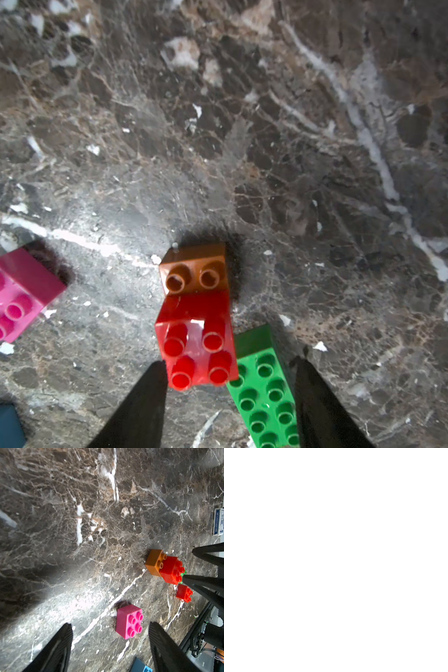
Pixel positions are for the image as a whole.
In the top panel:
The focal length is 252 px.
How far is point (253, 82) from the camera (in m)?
0.115
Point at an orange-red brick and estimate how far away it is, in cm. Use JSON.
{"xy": [195, 338], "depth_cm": 10.6}
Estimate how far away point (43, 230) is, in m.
0.135
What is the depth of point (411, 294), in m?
0.142
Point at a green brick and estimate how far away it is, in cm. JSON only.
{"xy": [263, 391], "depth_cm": 13.7}
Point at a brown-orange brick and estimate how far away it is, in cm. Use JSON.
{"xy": [194, 267], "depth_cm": 11.8}
